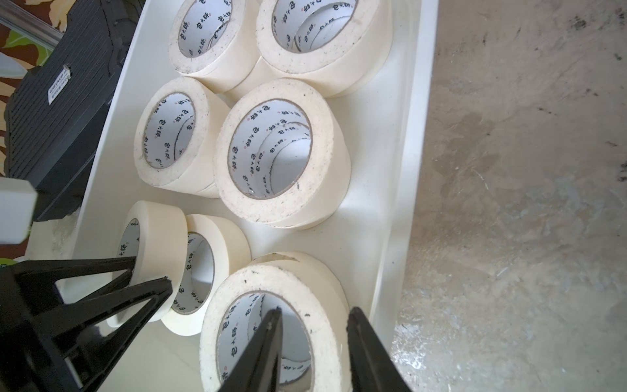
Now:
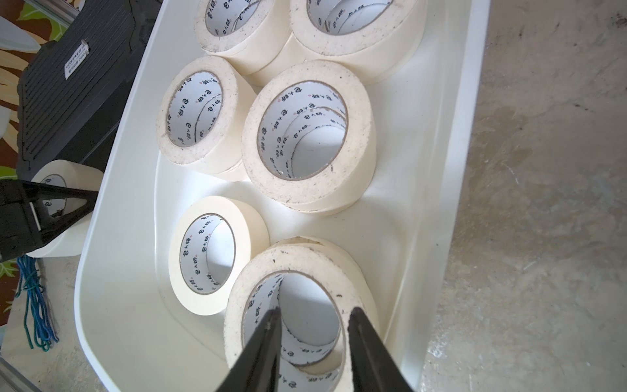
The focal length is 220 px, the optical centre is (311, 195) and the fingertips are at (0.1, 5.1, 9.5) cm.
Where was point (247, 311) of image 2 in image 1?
[221, 333]
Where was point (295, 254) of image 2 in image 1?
[265, 274]
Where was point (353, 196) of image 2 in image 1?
[326, 209]
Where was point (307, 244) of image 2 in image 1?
[280, 262]
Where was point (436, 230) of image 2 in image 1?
[391, 247]
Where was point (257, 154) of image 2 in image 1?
[228, 174]
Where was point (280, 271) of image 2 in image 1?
[252, 292]
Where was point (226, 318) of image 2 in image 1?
[201, 340]
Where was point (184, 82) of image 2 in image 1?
[160, 104]
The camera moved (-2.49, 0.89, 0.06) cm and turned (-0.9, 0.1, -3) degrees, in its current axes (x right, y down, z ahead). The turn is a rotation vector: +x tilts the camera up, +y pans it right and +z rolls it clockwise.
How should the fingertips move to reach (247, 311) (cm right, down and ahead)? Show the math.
Match in image 1: (221, 333)
Lens distortion: small
With the camera's turn undone = (221, 333) rotated by (0.9, -0.1, 3) degrees = (214, 323)
Shift in x = 214 - 247 = -33 px
Pixels from centre = 214 - 311 = -97 px
Depth = (focal length · move right - pixels from centre · move ahead) / shift = (220 · (-2.49) - (-97) · 0.06) / (-33) = (-547.8 - (-5.82)) / (-33) = -541.98 / (-33) = 16.4 cm
Right of the camera ≈ -4.8 cm
Down from the camera ≈ 8.0 cm
Offset = (right, down, depth) - fingertips = (-4.8, 8.0, 16.4) - (0.1, 5.1, 9.5) = (-4.9, 2.9, 6.9) cm
Would closing now pinch that exact spot? no
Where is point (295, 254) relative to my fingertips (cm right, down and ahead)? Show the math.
Match in image 1: (265, 274)
Lens distortion: small
With the camera's turn undone = (265, 274) rotated by (0.9, -0.1, 3) degrees = (261, 268)
Shift in x = 261 - 295 = -34 px
Pixels from centre = 261 - 311 = -50 px
Depth = (focal length · move right - pixels from centre · move ahead) / shift = (220 · (-2.49) - (-50) · 0.06) / (-34) = (-547.8 - (-3)) / (-34) = -544.8 / (-34) = 16.0 cm
Right of the camera ≈ -1.2 cm
Down from the camera ≈ 4.0 cm
Offset = (right, down, depth) - fingertips = (-1.2, 4.0, 16.0) - (0.1, 5.1, 9.5) = (-1.3, -1.1, 6.5) cm
Would closing now pinch that exact spot? no
